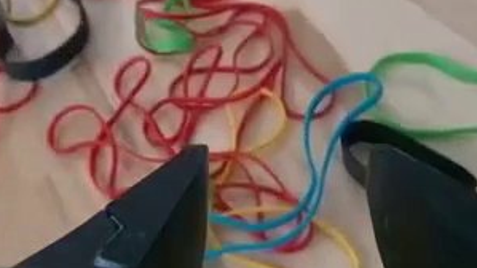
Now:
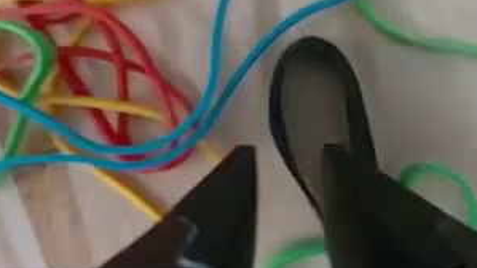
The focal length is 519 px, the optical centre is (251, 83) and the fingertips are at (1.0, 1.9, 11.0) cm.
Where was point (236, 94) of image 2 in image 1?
[329, 190]
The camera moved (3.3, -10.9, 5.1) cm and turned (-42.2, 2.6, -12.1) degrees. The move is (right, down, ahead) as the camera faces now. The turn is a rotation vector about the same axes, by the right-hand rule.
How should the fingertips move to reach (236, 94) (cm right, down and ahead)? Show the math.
Same point in image 1: (329, 190)
Lens distortion: small
Corrected for the turn = (329, 190) rotated by (42.2, -2.6, 12.1) degrees = (331, -205)
Disparity in y = -205 − 94 = -299 px
Pixels from centre = -205 − 83 = -288 px
Depth = (focal length × move down − pixels from centre × move ahead) ÷ disparity = (519 × (-10.9) − (-288) × 5.1) ÷ (-299) = (-5657.1 − (-1468.8)) ÷ (-299) = -4188.3 ÷ (-299) = 14.0 cm
Right of the camera = (x − centre x) × depth ÷ focal length = (236 − 251) × 14.0 ÷ 519 = -0.4 cm
Down from the camera = (y − centre y) × depth ÷ focal length = (94 − 83) × 14.0 ÷ 519 = 0.3 cm
Offset = (right, down, depth) − fingertips = (-0.4, 0.3, 14.0) − (1.0, 1.9, 11.0) = (-1.4, -1.6, 3.0) cm
Between the fingers? no
